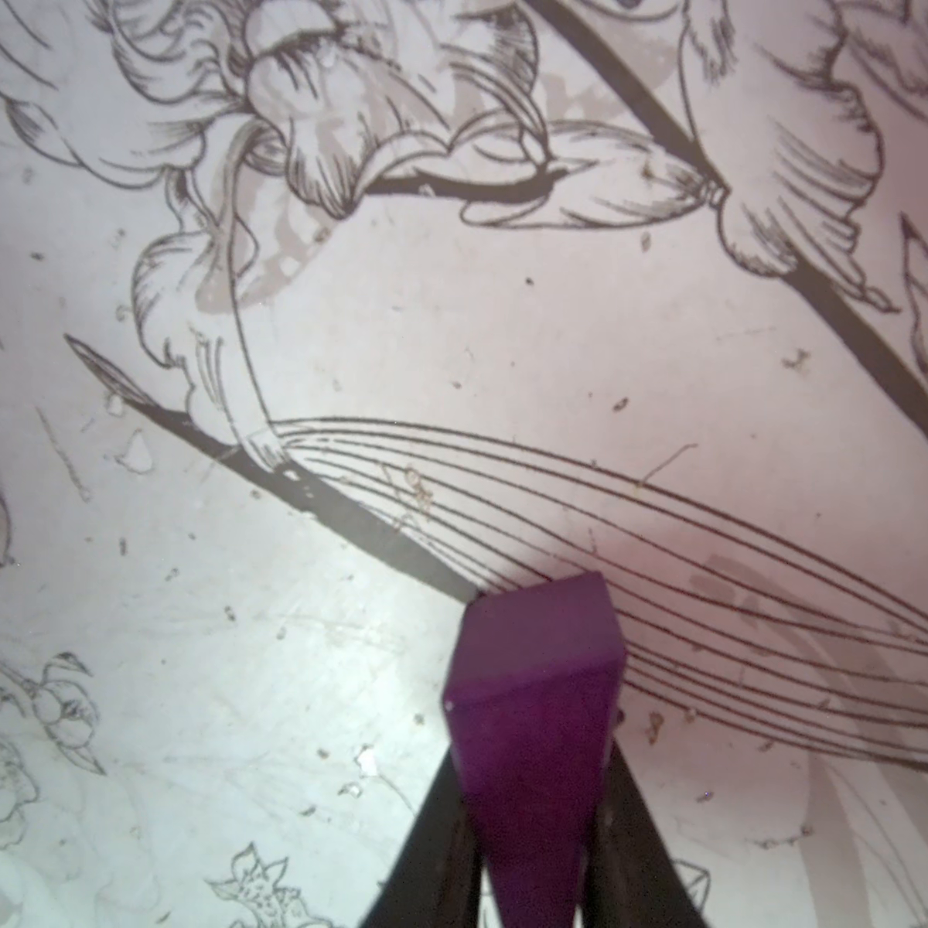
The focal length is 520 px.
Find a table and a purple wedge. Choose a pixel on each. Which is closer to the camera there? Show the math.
Table: at (363, 402), depth ≈ 9.6 cm
Purple wedge: at (534, 693), depth ≈ 6.9 cm
Compare the depths: 6.9 < 9.6
Answer: purple wedge
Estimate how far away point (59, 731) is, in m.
0.11
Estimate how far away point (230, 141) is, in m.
0.09
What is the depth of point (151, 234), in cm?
9.5
